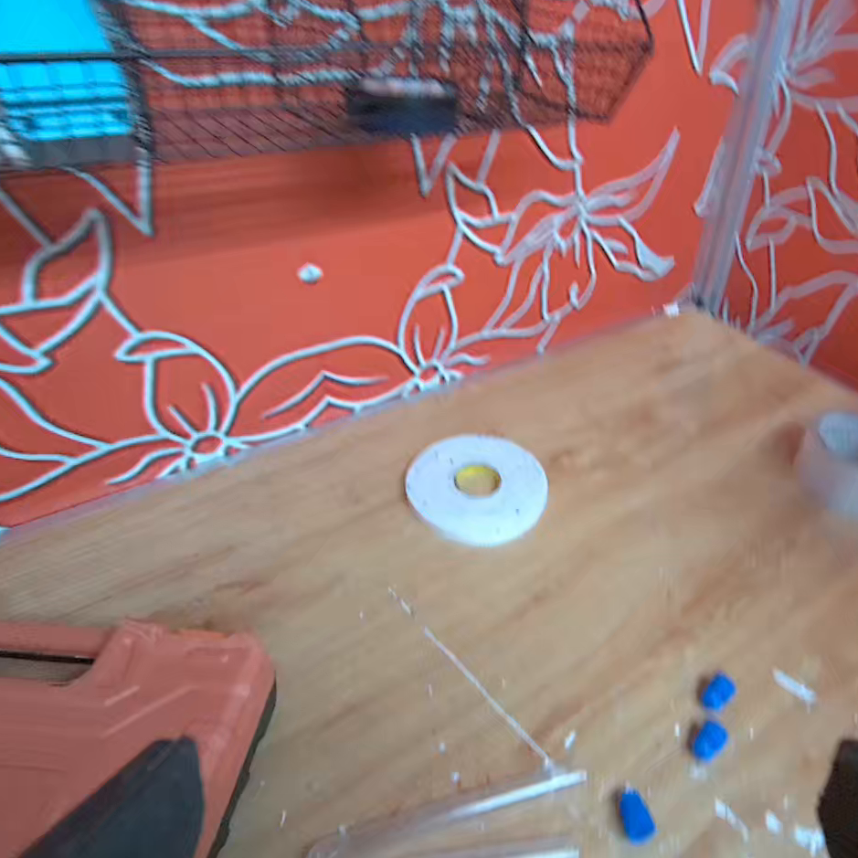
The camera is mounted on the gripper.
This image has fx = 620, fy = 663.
To centre the blue stopper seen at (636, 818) in the frame, would a right or left pan of the camera help?
Right
From the camera's own point of view, is the blue stopper toward its left or right?
Right
A gripper starting at the camera moves straight at a fixed speed. Which of the tape roll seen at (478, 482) or the blue stopper takes less time to reach?
The blue stopper
In a depth map coloured red for near and blue for far, would the tape roll be redder than the blue stopper?
No
